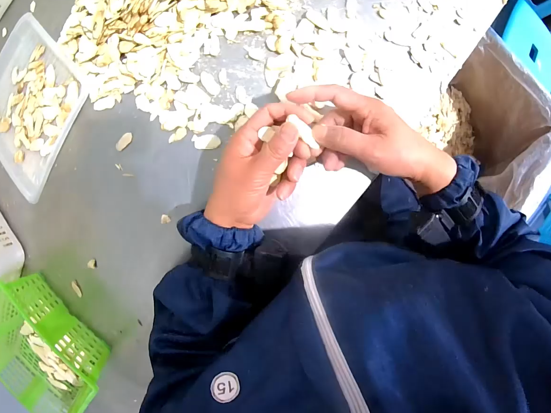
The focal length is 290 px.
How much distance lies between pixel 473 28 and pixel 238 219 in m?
0.450

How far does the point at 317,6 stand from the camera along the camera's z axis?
0.312 m

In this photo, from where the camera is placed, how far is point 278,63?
0.321 metres

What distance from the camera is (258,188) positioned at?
27.8cm

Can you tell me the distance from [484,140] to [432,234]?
712 millimetres

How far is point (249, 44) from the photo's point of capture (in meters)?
0.321

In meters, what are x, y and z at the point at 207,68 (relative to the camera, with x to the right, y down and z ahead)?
(-0.090, -0.167, 0.325)

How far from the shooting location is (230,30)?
313mm

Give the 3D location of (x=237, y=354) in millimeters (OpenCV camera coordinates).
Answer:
(-39, 134, 238)

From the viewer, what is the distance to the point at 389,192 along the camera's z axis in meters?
0.424

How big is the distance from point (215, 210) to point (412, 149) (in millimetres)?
205

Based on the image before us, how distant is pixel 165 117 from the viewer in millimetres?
331

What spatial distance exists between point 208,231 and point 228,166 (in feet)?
0.230

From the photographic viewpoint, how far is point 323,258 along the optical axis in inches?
10.64

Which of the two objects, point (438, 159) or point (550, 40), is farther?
point (550, 40)

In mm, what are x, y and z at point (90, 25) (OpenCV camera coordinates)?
(-260, -222, 269)

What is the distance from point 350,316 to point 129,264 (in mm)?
311

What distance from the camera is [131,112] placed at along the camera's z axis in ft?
1.083

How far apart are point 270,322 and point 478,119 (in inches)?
32.74
